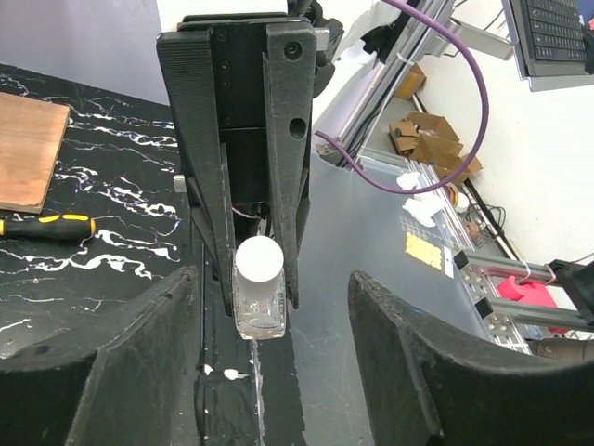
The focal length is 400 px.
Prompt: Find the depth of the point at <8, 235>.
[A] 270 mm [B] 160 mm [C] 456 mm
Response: [C] 456 mm

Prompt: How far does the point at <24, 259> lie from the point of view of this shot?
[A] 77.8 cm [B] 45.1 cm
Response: [B] 45.1 cm

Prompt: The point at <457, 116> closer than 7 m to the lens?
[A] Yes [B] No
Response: [A] Yes

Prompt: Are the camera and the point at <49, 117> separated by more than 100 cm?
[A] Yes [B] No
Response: [B] No

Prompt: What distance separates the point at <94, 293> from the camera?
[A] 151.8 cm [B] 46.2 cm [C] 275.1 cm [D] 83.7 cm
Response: [B] 46.2 cm

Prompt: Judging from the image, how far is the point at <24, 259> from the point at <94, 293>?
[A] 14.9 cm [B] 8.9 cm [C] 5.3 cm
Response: [B] 8.9 cm

